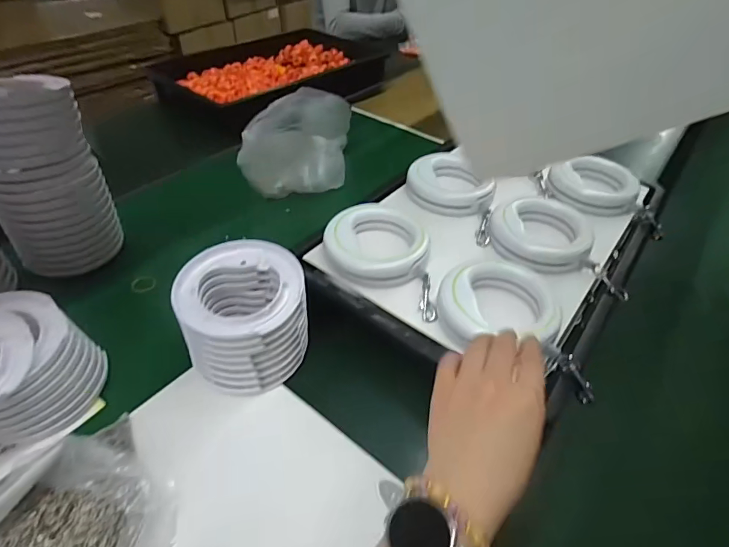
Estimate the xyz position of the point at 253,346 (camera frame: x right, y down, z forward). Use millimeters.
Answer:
(-114, 75, 448)

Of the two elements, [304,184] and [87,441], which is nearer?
[87,441]

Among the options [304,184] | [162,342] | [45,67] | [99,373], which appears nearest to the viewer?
[99,373]

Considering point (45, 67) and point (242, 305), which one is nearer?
point (242, 305)

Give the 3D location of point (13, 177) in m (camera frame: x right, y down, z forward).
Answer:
(-0.437, -0.120, 0.551)

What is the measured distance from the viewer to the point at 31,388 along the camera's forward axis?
42.2 centimetres

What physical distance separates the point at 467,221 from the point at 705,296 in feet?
4.47

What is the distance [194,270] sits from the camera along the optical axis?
48.3cm

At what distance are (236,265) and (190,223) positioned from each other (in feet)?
1.19

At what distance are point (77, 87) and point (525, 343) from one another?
9.001 feet

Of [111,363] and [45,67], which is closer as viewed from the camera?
[111,363]

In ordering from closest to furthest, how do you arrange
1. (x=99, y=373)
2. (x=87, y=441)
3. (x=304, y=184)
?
(x=87, y=441) → (x=99, y=373) → (x=304, y=184)

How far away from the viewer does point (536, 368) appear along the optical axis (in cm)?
29.5

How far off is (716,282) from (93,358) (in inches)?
77.08

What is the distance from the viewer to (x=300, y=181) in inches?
31.64

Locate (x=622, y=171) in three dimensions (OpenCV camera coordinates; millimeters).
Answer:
(401, -158, 658)

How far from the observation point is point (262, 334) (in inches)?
17.13

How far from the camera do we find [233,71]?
1.15 m

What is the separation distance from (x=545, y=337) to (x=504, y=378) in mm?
189

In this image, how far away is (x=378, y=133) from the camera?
1108mm

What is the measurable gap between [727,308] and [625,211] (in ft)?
4.05

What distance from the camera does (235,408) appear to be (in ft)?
1.70

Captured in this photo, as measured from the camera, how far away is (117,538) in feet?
1.24
